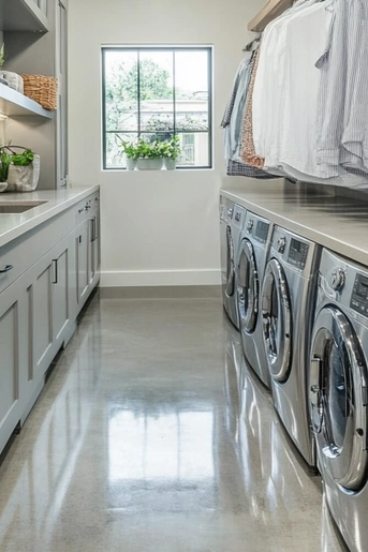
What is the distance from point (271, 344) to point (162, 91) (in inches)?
139

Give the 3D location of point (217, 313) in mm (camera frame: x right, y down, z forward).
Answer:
(242, 261, 5025)

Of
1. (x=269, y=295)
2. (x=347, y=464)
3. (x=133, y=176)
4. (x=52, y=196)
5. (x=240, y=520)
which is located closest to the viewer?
(x=347, y=464)

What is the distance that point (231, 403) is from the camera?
125 inches

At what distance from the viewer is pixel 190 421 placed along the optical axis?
117 inches

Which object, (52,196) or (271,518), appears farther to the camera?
(52,196)

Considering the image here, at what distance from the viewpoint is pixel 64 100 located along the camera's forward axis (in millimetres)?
5468

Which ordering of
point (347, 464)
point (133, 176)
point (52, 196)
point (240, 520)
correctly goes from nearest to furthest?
1. point (347, 464)
2. point (240, 520)
3. point (52, 196)
4. point (133, 176)

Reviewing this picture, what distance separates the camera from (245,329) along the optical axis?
370 cm

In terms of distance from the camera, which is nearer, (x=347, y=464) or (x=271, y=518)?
(x=347, y=464)

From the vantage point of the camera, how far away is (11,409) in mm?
2511

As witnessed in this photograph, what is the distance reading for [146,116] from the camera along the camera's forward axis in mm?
5872

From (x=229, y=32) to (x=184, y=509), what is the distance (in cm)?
444

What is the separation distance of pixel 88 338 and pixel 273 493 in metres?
2.21

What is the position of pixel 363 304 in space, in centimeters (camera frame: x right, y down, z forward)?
(46, 7, 176)

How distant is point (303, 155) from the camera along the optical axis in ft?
9.47

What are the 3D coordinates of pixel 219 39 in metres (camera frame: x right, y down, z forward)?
(0.31, -2.06, 5.65)

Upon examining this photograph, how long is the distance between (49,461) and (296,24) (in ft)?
6.94

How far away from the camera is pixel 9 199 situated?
13.4 feet

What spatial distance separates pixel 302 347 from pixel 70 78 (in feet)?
13.2

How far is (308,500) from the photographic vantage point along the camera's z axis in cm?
232

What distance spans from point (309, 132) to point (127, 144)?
127 inches

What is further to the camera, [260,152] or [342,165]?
[260,152]
